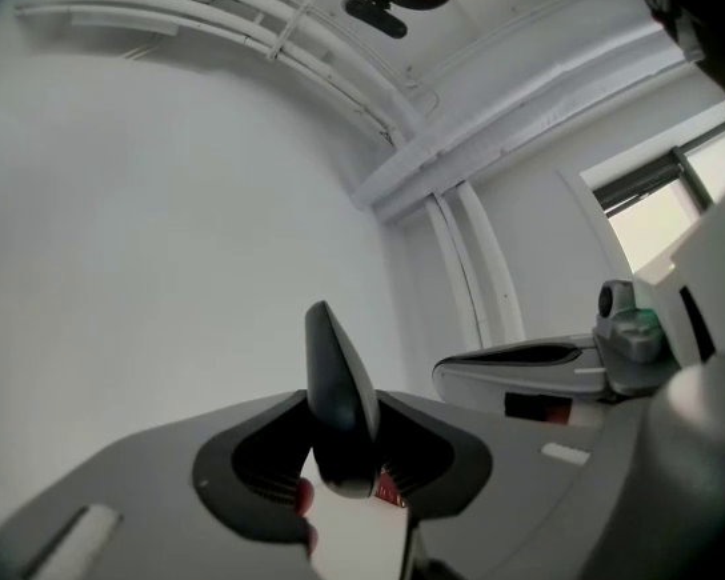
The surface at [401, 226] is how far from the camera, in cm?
~140.7 cm.
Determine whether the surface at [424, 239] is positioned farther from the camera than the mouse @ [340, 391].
Yes.
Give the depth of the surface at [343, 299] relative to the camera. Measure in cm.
~80.0 cm.
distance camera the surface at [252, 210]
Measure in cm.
~62.0 cm.
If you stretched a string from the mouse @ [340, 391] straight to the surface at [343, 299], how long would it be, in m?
~0.717 m.
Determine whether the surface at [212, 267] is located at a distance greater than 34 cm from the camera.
Yes.
